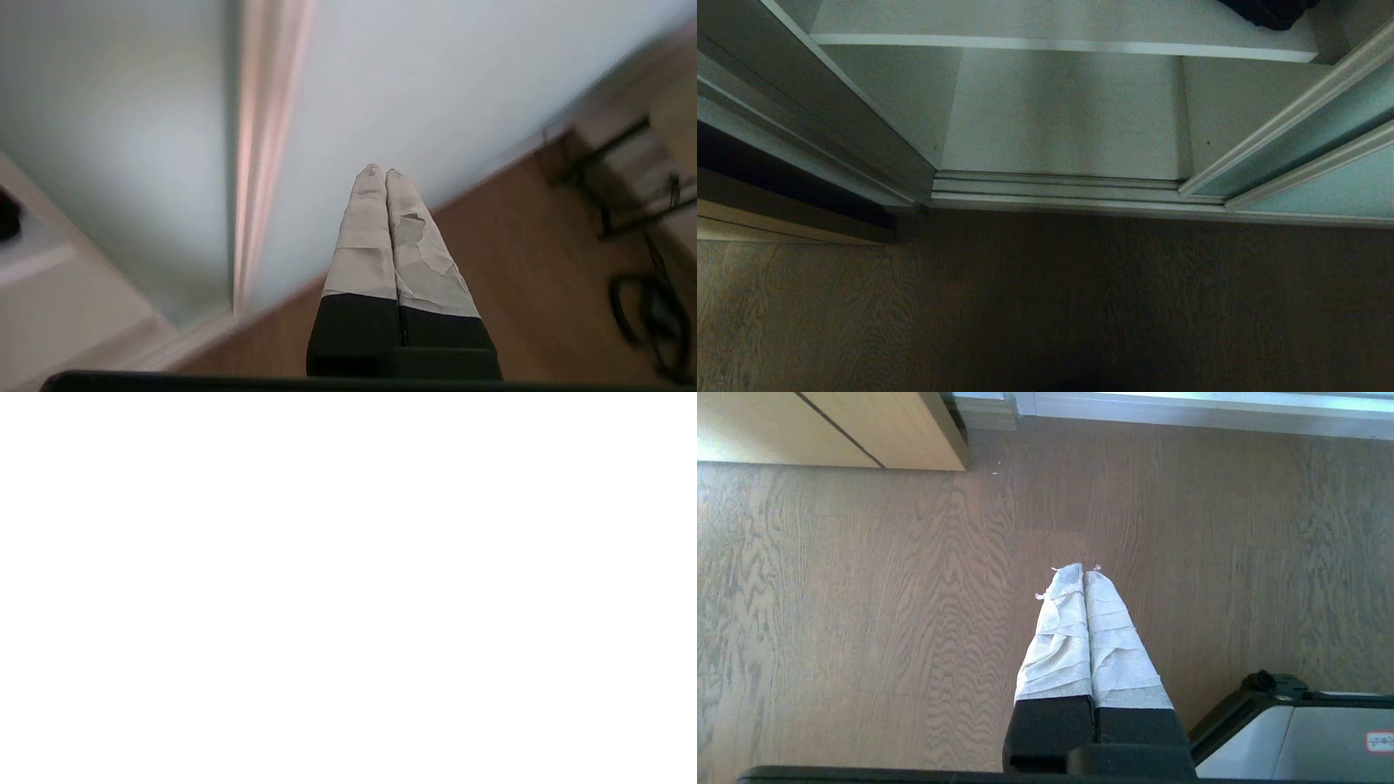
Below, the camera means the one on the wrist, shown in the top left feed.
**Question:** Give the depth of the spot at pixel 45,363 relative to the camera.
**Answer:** 67.9 centimeters

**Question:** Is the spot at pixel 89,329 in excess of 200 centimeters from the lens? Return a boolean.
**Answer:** false

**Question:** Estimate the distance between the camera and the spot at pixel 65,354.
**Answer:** 69.0 centimeters

